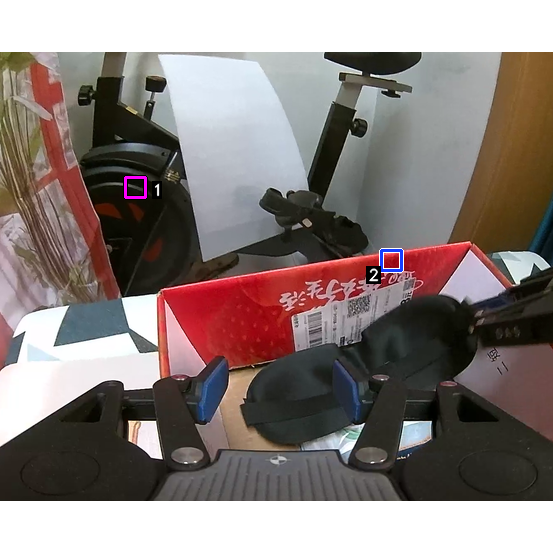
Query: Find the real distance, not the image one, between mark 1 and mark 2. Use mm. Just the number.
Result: 671
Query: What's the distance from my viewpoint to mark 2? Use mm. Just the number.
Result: 260
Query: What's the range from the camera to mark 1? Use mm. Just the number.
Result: 709
